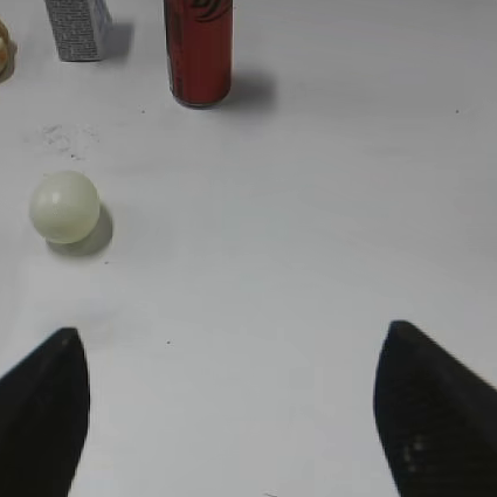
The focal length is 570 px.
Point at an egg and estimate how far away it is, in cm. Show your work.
Position in the image: (64, 206)
Opposite edges: (64, 171), (64, 243)
Size in the image = 243 - 171 = 72 px
Actual size ≈ 5.1 cm
Distance = focal length × actual size / size in the image = 570 × 5.1 / 72 = 40.4 cm
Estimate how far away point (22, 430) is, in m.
0.09
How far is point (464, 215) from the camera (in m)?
0.43
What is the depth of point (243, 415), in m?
0.34
